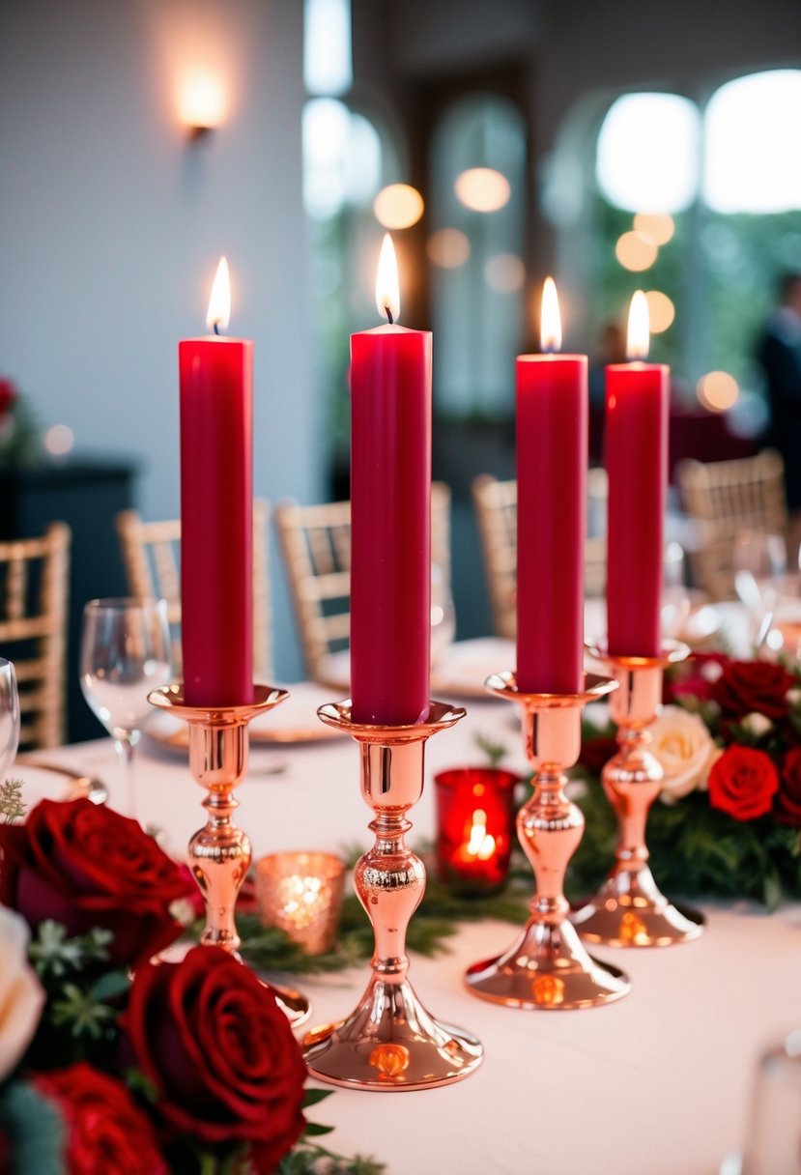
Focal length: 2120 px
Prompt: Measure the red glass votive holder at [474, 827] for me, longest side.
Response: ~73 mm

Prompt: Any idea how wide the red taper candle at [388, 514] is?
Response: ~34 mm

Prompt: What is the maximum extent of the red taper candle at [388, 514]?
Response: ~219 mm

